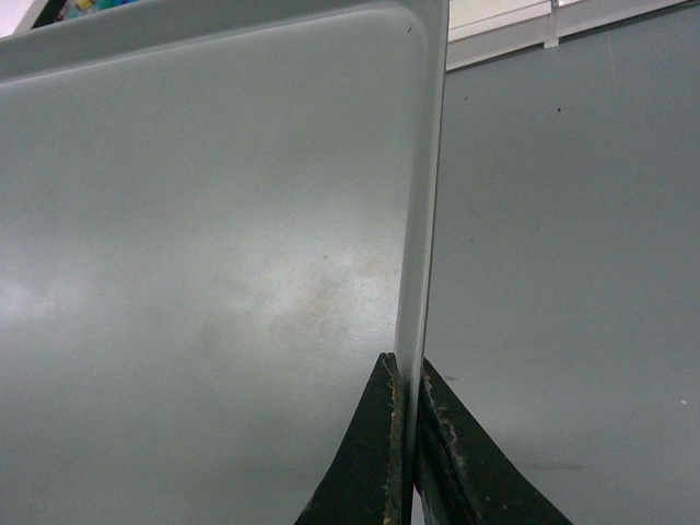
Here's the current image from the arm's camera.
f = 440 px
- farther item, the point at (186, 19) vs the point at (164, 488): The point at (186, 19).
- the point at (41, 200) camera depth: 16.8 centimeters.
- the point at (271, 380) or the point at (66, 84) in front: The point at (271, 380).
